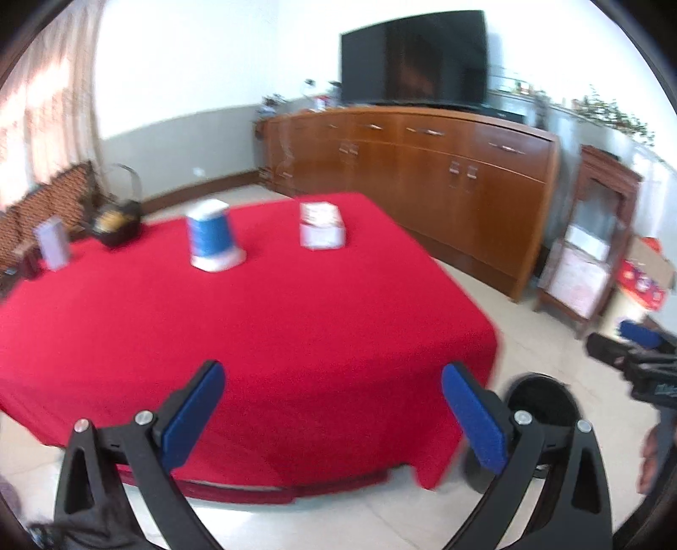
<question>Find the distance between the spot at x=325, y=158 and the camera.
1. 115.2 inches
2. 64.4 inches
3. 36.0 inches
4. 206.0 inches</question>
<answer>2</answer>
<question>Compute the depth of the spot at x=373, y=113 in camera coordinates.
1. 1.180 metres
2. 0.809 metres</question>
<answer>1</answer>
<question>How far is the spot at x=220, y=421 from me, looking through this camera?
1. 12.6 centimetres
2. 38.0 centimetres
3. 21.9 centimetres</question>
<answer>3</answer>
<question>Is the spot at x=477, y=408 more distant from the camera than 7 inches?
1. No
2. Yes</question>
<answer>1</answer>
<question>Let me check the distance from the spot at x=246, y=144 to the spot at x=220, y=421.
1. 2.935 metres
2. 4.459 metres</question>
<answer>1</answer>
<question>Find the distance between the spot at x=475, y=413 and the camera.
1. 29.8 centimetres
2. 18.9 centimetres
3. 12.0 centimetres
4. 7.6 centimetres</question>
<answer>4</answer>
